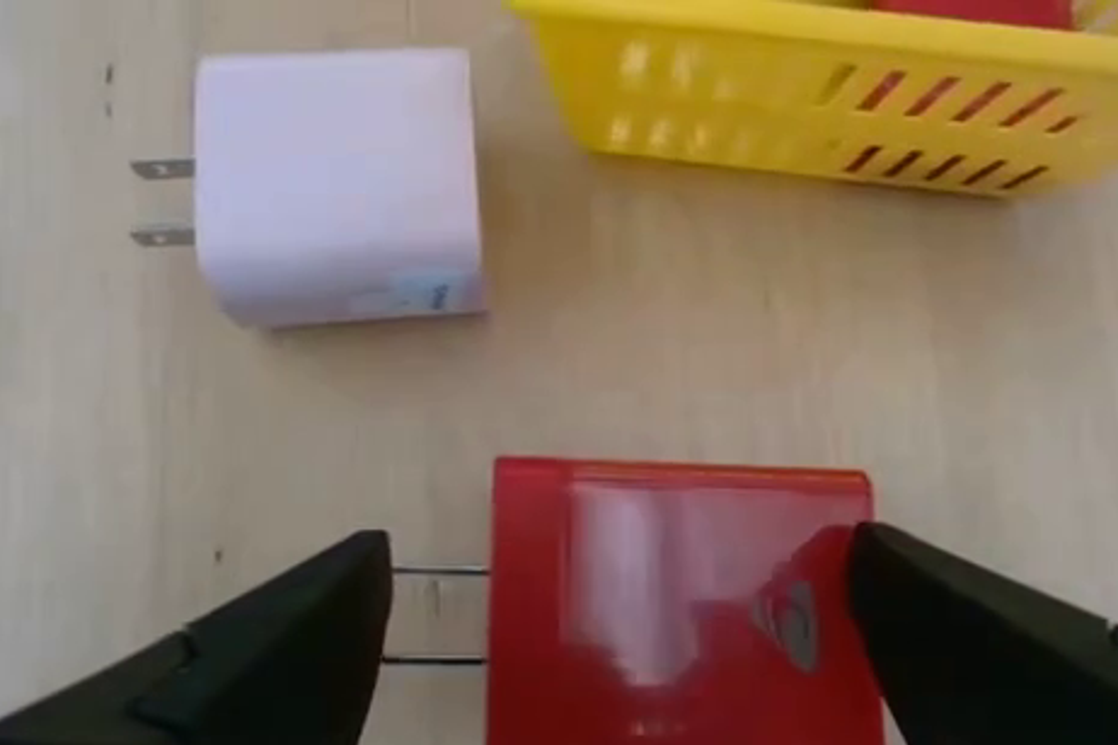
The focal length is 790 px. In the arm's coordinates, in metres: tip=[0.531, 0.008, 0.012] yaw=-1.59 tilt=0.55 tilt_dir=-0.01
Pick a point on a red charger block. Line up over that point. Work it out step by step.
Red charger block: pixel (676, 625)
Spot straight below the gripper: (632, 564)
Offset right in the image ≈ 0.005 m
Offset up in the image ≈ -0.008 m
Image right, in the arm's axes = (cos(yaw), sin(yaw)) = (cos(-1.59), sin(-1.59)) = (-0.019, -1.000)
Image up, in the arm's axes = (-sin(yaw), cos(yaw)) = (1.000, -0.019)
Move = offset right · image right + offset up · image up = 0.005 · (-0.019, -1.000) + (-0.008) · (1.000, -0.019) = (-0.008, -0.005) m
Goal = tip + move = (0.531, 0.008) + (-0.008, -0.005) = (0.523, 0.003) m
Distance to move = √((-0.008)² + (-0.005)²) = 0.009 m
Already lined up (within 0.02 m)? 0.009 < 0.02, so yes
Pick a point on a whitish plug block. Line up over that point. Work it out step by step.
Whitish plug block: pixel (337, 189)
Spot straight below the gripper: (632, 564)
Offset right in the image ≈ -0.042 m
Offset up in the image ≈ 0.052 m
Image right, in the arm's axes = (cos(yaw), sin(yaw)) = (cos(-1.59), sin(-1.59)) = (-0.019, -1.000)
Image up, in the arm's axes = (-sin(yaw), cos(yaw)) = (1.000, -0.019)
Move = offset right · image right + offset up · image up = -0.042 · (-0.019, -1.000) + 0.052 · (1.000, -0.019) = (0.053, 0.041) m
Goal = tip + move = (0.531, 0.008) + (0.053, 0.041) = (0.584, 0.049) m
Distance to move = √(0.053² + 0.041²) = 0.067 m
Already lined up (within 0.02 m)? 0.067 ≥ 0.02, so no
